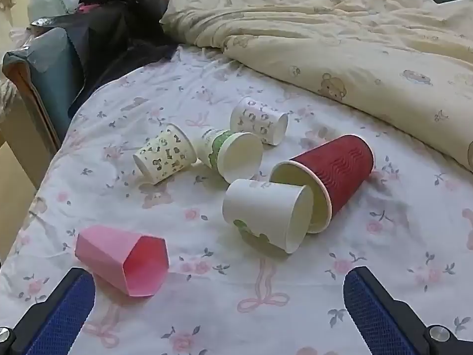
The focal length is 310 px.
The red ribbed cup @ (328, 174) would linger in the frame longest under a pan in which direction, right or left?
right
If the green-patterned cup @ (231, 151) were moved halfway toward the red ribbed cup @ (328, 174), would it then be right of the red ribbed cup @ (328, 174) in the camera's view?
no
